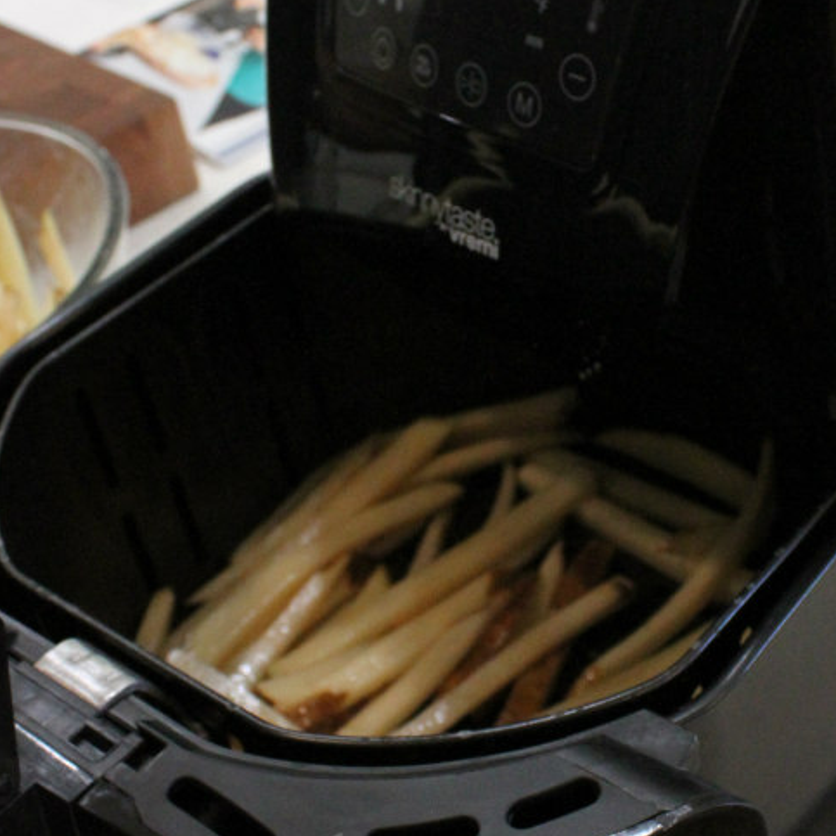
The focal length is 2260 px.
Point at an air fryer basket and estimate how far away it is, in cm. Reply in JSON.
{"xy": [288, 398], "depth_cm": 67.7}
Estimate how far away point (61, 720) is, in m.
0.524
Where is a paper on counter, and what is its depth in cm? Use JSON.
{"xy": [165, 25], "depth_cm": 103.3}
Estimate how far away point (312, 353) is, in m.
0.678
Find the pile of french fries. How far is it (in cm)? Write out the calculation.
Pixel: (473, 577)
Edges: (142, 644), (771, 502)
Apparent size = √((771 - 142)² + (644 - 502)²) = 645 px
Actual size ≈ 18.3 cm
Depth = focal length · actual size / apparent size = 2260 · 18.3 / 645 = 64.1 cm
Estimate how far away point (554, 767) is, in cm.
50.3
